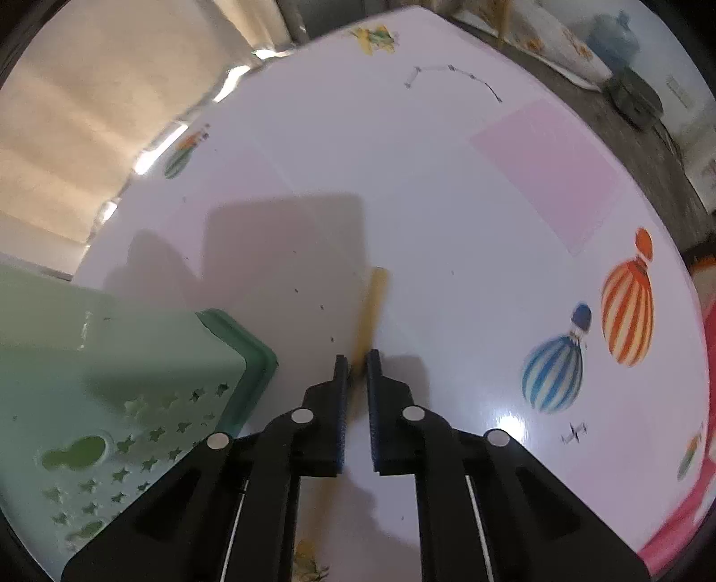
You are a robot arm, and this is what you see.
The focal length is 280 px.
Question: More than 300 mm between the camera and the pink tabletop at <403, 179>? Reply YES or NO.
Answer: NO

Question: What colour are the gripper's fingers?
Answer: Black

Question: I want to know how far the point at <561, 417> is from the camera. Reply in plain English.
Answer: Around 136 mm.

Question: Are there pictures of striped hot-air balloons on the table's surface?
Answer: Yes, striped hot-air balloons are pictured on the table's surface.

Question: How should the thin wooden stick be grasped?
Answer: Gently, around its shaft

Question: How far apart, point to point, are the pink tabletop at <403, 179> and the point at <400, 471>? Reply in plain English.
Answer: Roughly 168 mm.

